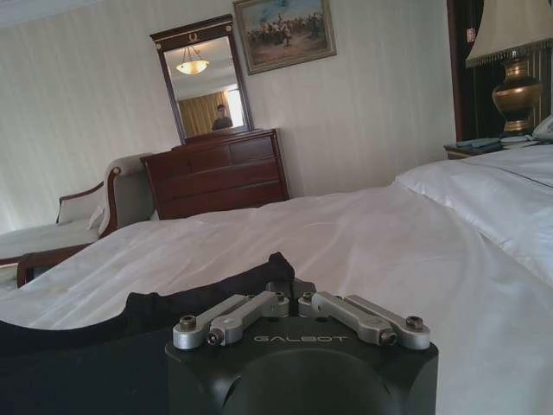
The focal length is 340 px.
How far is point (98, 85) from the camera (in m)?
3.193
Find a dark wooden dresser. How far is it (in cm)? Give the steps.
Position in the image: (212, 173)
Edges: (149, 183), (281, 163)
Size in pixels = √((281 - 149)² + (183 - 163)²) = 134 px
True size ≈ 114.2 cm
Depth = focal length × true size / size in pixels = 340 × 114.2 / 134 = 289.8 cm
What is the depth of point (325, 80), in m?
3.037
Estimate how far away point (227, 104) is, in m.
3.127
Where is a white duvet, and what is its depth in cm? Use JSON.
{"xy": [403, 245], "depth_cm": 65.4}
